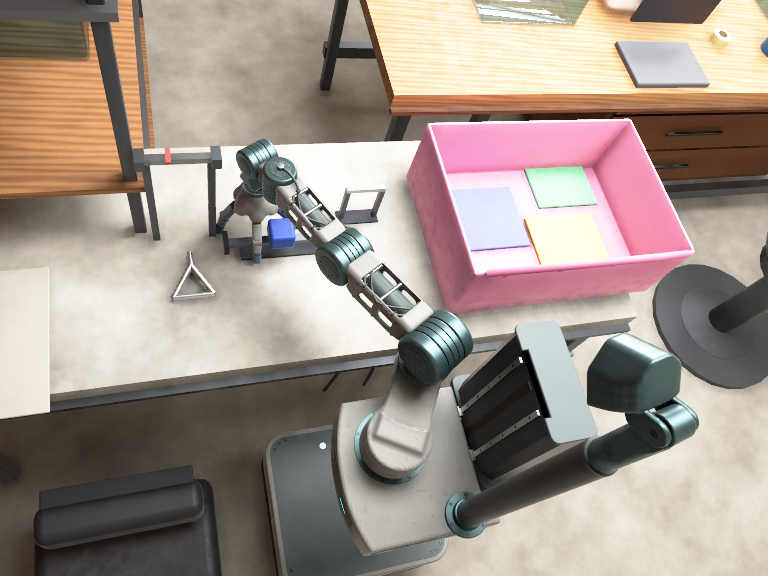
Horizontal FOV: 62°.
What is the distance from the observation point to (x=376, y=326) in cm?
156.5

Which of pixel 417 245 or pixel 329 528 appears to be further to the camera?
pixel 329 528

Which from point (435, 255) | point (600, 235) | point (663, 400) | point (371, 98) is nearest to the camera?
point (663, 400)

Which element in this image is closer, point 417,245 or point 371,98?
point 417,245

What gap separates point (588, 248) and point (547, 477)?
1.03m

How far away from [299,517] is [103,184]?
1079 mm

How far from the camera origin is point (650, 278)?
5.630ft

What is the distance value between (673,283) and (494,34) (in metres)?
1.48

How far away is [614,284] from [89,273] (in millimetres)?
1310

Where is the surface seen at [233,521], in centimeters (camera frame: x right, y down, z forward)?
(-48.2, 74.7, 204.0)

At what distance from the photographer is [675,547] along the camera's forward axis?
2.34 m

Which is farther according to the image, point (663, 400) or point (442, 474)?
point (442, 474)

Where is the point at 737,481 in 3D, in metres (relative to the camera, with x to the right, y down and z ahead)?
(1.398, 0.765, 2.521)

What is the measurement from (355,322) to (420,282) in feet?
0.70

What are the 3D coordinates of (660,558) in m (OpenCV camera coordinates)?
(1.000, 0.978, 2.305)

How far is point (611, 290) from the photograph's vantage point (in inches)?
68.24

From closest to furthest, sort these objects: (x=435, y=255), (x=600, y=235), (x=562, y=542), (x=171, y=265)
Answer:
(x=171, y=265)
(x=435, y=255)
(x=600, y=235)
(x=562, y=542)

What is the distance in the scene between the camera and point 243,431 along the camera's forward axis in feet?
7.14

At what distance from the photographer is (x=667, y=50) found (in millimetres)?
2215

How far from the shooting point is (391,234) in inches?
66.92

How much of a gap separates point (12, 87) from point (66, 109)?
0.12 metres

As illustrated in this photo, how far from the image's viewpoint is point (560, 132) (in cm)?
176.9

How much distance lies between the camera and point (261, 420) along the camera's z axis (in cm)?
220.7
